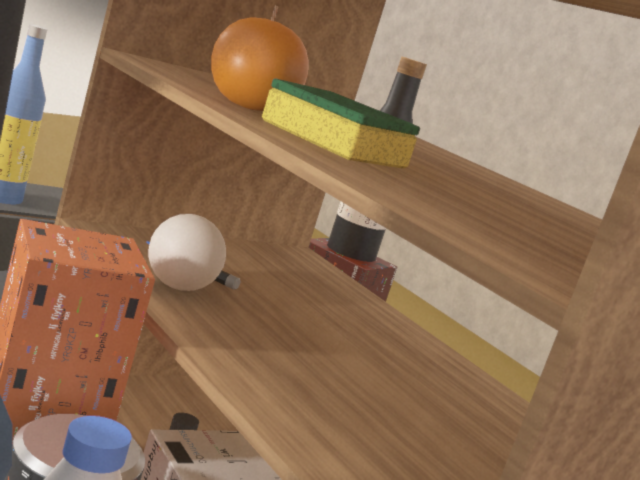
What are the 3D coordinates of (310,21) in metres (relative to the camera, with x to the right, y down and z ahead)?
(-0.009, -0.197, 0.807)

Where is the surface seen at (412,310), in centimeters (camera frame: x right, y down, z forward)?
(40.9, 31.2, 396.6)

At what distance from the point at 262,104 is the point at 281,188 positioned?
0.26 m

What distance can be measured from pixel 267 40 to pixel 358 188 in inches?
7.07

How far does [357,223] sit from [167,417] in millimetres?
337

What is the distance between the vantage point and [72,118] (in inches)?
227.73

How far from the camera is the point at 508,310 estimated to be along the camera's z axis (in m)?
3.78

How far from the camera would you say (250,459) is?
63.0 cm

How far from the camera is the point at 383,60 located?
459.4 centimetres

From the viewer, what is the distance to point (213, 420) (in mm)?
806

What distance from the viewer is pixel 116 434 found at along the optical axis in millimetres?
431

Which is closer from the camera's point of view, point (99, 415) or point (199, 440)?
point (99, 415)

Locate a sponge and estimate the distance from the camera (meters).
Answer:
[340, 124], 0.534 meters

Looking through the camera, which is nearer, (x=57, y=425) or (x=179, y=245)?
(x=57, y=425)

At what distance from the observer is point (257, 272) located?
0.77m

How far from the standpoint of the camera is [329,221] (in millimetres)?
4818

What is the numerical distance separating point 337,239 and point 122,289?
1.684ft

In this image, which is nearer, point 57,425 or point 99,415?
point 57,425
